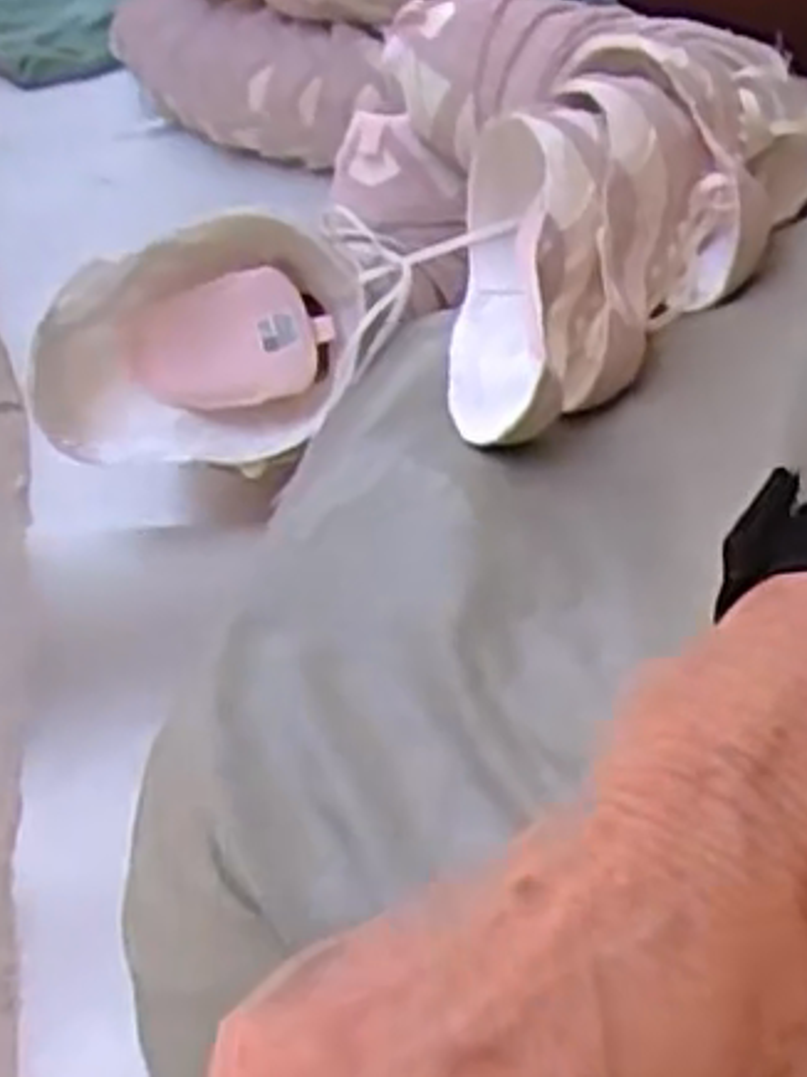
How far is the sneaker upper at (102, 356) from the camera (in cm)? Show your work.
Edges: (32, 340), (351, 338)
Actual size ≈ 19.5 cm
Apparent size = √((351 − 32)² + (340 − 338)²) = 319 px
Focal length ≈ 1490 px
Distance = focal length × actual size ÷ apparent size = 1490 × 19.5 ÷ 319 = 91.1 cm
